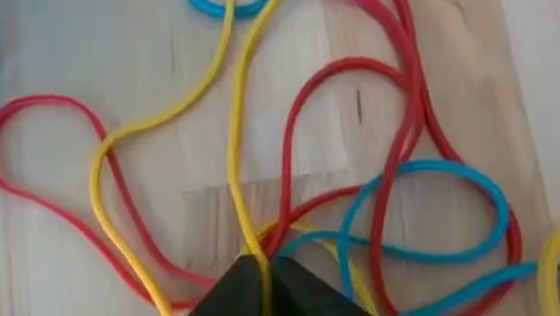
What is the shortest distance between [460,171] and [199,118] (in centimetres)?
6.5

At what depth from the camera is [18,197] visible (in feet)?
0.401

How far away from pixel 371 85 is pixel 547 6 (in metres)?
0.046

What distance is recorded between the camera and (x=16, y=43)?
133 mm

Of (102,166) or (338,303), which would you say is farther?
(102,166)

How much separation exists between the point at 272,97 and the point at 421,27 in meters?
0.041

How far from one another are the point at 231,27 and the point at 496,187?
0.076 metres

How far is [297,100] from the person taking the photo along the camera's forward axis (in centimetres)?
12.5

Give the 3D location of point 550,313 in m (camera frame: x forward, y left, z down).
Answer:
(0.111, -0.060, 0.035)

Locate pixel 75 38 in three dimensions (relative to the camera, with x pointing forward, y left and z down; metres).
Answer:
(0.132, 0.058, -0.034)

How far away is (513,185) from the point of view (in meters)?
0.118

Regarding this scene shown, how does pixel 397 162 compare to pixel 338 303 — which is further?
pixel 397 162

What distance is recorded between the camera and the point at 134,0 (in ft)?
0.437

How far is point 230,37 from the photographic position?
0.423 ft

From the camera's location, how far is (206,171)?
0.122 metres

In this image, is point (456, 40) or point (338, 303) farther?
point (456, 40)

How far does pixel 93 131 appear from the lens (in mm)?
125

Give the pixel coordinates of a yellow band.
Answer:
(238, 102)
